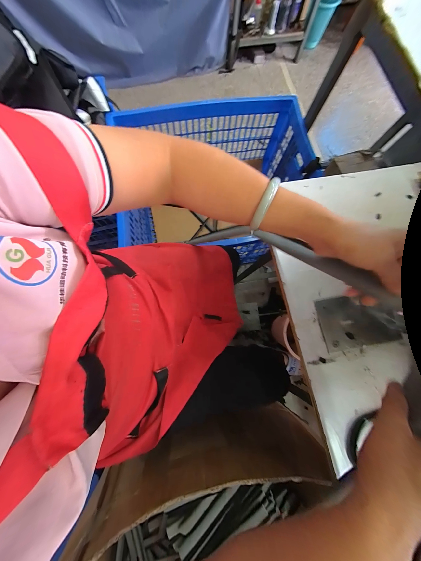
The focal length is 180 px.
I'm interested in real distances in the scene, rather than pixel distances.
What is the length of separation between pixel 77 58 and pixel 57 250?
1.744 m

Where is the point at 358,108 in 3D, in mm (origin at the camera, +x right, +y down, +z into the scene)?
(1093, -1274, 1319)

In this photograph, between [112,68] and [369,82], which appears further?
[369,82]

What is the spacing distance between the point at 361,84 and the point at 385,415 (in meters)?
2.198

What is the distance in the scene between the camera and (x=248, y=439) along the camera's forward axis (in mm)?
417

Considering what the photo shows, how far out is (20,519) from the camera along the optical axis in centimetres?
13.2

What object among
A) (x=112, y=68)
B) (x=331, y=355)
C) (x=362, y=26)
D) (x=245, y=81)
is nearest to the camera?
(x=331, y=355)

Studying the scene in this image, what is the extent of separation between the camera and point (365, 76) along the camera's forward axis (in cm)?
132.9

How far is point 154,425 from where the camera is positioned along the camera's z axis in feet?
1.053

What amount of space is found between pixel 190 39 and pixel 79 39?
2.118ft

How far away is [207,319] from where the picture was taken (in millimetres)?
527

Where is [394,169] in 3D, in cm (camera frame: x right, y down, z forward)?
(40.3, -24.5, 39.1)

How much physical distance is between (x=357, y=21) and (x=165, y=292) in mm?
924

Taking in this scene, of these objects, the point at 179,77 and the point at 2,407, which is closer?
the point at 2,407

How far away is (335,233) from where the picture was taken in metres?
0.201

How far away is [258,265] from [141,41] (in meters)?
1.619

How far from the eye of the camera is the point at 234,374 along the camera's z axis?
465 mm

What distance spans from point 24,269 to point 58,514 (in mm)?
197

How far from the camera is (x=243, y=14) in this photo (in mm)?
1183

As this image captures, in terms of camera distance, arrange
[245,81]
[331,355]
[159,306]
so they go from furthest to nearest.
1. [245,81]
2. [159,306]
3. [331,355]

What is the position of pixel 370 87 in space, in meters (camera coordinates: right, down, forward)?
(1.191, -1.434, 1.324)

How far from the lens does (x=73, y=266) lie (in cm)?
19.7

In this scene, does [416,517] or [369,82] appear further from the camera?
[369,82]
